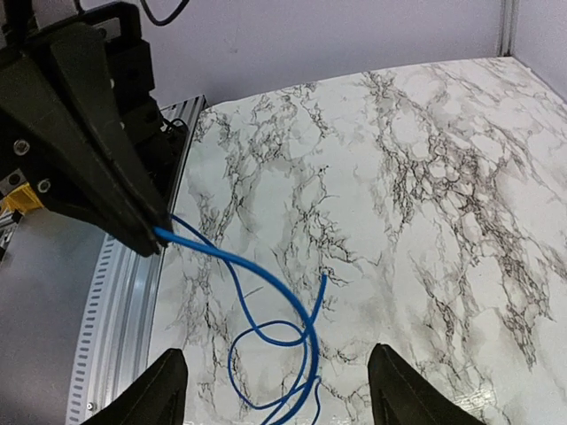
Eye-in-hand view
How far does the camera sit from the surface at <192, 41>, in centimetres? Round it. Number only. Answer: 54
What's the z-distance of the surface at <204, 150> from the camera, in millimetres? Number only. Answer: 501
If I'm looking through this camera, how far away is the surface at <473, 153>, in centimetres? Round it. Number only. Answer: 35
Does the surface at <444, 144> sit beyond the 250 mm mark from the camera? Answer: Yes
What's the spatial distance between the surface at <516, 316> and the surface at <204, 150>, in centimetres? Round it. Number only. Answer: 49
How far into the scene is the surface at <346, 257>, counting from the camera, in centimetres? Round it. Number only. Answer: 31
